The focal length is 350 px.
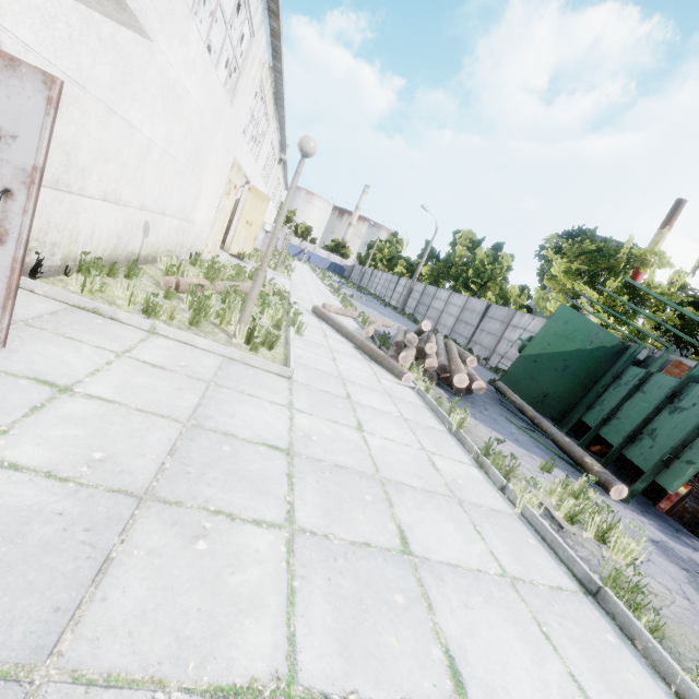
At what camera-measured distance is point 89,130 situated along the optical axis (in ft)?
16.0

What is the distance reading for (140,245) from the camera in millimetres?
7945

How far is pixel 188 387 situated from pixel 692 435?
8.22 m

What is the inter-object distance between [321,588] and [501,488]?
338 centimetres

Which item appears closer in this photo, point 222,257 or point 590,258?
point 222,257

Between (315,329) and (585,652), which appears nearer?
(585,652)

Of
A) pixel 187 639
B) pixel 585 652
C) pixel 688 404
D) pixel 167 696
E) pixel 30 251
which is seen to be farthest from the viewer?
pixel 688 404

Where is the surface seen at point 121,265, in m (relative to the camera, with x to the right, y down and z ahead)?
(-4.83, -1.77, 7.42)

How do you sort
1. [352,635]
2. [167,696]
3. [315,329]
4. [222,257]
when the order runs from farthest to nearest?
[222,257] > [315,329] > [352,635] > [167,696]

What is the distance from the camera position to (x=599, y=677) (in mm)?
2439

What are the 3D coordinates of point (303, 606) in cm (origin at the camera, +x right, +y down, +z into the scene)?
(-27, 149, 203)

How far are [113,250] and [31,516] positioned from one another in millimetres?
6374

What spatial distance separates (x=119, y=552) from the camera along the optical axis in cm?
189

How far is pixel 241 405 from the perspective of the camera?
3.97 metres

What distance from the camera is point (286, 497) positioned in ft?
9.34

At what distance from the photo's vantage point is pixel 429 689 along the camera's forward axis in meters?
1.89

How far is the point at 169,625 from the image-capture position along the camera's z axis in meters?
1.67

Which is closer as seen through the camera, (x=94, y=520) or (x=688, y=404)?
(x=94, y=520)

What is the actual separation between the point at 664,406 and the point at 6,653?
10.0m

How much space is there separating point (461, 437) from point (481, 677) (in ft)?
13.3

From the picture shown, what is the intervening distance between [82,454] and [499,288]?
31326mm

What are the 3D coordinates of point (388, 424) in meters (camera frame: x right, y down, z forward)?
(0.59, 1.14, 5.32)

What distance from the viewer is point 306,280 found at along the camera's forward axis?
85.4 feet
